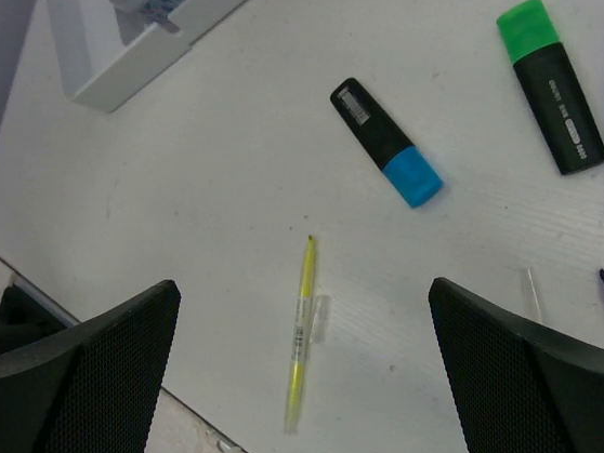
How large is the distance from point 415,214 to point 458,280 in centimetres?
5.0

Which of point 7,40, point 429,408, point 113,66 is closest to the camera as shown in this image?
point 429,408

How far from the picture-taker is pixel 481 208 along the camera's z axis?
261 millimetres

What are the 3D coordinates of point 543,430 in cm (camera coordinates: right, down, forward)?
(4.6, 3.9, 7.9)

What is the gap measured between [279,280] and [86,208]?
0.256 m

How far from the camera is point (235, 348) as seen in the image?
34.0 cm

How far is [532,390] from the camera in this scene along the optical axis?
3.25 inches

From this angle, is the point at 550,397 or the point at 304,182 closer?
the point at 550,397

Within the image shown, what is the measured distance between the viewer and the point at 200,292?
36.4cm

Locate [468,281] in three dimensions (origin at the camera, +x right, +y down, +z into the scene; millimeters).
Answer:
(103, 34, 260)

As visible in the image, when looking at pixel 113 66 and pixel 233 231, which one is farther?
pixel 113 66

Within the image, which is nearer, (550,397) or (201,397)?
(550,397)

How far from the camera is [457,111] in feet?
0.898

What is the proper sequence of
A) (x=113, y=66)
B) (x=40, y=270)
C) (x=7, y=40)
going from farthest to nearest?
(x=7, y=40), (x=40, y=270), (x=113, y=66)

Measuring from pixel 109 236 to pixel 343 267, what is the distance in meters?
0.259

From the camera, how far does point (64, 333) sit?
0.099 meters

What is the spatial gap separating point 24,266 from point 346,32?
448 millimetres

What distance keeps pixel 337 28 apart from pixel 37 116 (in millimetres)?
401

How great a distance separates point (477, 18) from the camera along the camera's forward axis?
0.273 metres

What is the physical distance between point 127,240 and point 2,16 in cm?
39.3

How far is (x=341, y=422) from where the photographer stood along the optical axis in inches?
11.45

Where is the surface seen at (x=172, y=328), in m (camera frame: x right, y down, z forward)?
(-0.044, 0.034, 0.144)

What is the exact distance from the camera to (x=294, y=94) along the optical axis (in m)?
0.337
